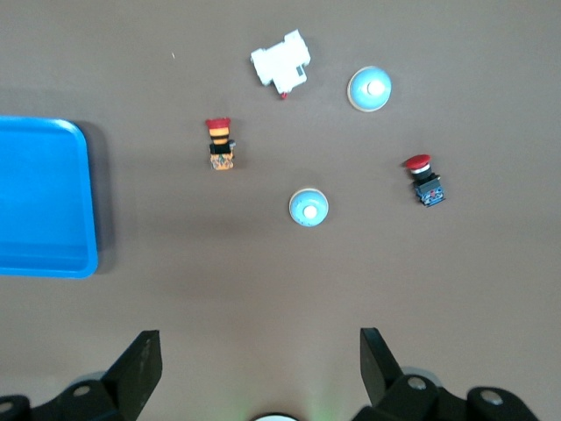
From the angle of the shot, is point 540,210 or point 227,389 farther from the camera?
point 227,389

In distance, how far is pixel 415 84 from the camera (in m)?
0.514

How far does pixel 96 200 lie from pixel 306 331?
1.433 feet

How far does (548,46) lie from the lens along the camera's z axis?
49.6 centimetres

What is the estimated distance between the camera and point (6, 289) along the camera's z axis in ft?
2.022

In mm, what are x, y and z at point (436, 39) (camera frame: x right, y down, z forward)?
(229, -255, 497)

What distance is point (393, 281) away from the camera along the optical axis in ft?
1.974

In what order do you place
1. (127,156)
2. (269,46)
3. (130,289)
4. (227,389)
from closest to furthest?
1. (269,46)
2. (127,156)
3. (130,289)
4. (227,389)

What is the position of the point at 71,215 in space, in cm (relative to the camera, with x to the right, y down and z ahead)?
(-36.0, 0.6, 57.4)

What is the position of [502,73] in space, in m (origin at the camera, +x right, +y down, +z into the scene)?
(0.333, -0.209, 0.507)

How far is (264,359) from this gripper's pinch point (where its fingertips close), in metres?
0.534

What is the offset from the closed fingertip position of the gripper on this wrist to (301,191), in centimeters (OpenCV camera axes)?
(4.2, -9.2, 38.2)

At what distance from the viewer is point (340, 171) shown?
21.71 inches

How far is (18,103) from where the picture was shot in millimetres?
528

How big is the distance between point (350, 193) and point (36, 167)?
1.702ft

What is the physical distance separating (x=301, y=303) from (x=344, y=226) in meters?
0.163

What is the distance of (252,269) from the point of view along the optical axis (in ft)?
1.965

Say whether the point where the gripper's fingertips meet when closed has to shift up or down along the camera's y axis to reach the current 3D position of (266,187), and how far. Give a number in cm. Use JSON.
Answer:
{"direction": "up", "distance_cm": 10.0}

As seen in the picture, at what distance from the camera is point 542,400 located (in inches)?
26.14

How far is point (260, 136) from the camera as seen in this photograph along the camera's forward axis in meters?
0.538

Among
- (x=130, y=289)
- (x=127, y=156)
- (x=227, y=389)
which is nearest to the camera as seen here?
(x=127, y=156)

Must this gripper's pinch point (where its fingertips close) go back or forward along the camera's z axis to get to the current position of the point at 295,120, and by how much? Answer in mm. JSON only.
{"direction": "forward", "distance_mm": 368}

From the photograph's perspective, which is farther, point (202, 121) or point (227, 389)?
point (227, 389)

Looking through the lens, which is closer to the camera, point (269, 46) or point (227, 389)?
point (269, 46)

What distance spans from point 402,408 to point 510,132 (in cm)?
57.4

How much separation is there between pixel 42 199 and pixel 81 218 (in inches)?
2.80

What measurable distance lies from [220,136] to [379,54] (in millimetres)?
268
